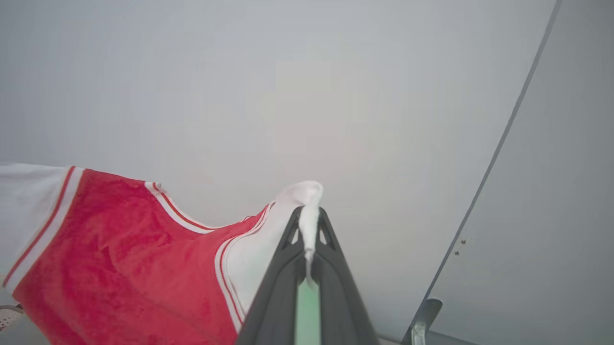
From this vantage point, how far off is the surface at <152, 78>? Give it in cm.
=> 47.6 centimetres
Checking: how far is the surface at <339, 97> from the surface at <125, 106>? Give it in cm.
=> 46.7 centimetres
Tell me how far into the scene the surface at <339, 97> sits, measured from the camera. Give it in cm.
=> 39.8 centimetres
